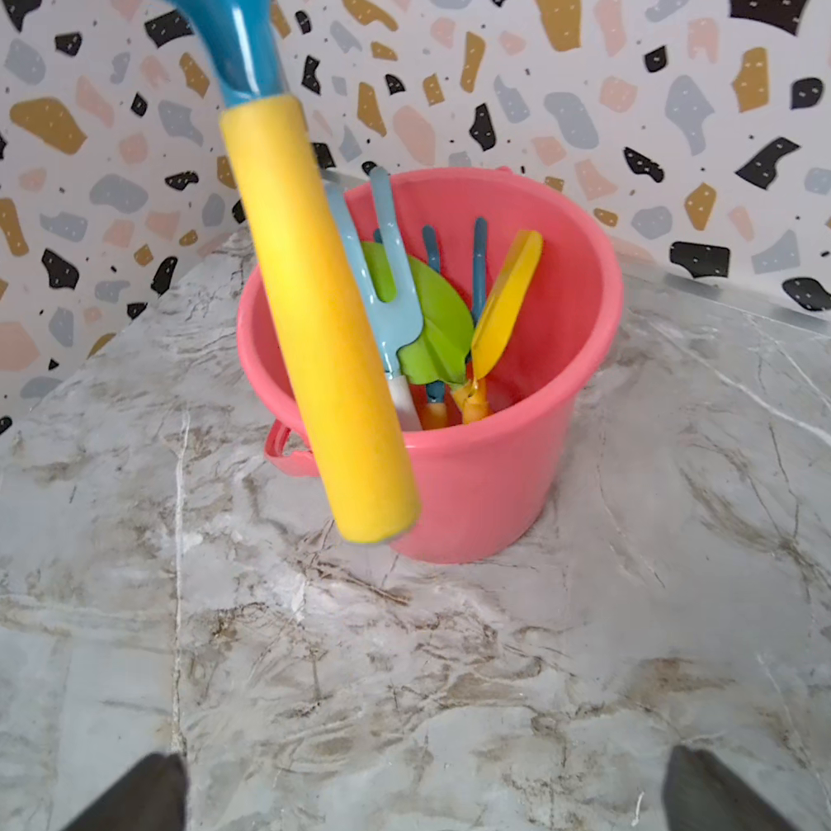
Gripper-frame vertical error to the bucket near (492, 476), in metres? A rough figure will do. 0.05 metres down
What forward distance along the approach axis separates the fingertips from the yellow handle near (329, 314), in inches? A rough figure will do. 3 inches
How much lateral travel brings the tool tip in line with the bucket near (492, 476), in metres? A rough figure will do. 0.03 metres right
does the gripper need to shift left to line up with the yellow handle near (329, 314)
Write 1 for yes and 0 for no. 1
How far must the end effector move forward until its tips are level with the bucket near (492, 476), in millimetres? 199 millimetres
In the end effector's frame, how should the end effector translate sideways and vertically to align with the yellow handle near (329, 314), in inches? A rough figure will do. 1 inch left / 2 inches up
